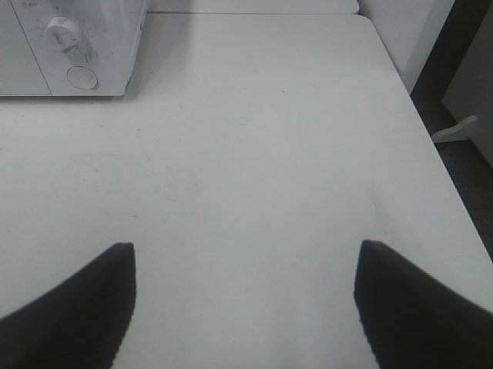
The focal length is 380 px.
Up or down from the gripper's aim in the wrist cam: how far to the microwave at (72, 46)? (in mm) up 46 millimeters
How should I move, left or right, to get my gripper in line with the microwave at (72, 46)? left
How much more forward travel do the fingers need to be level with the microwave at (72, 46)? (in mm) ~356 millimeters
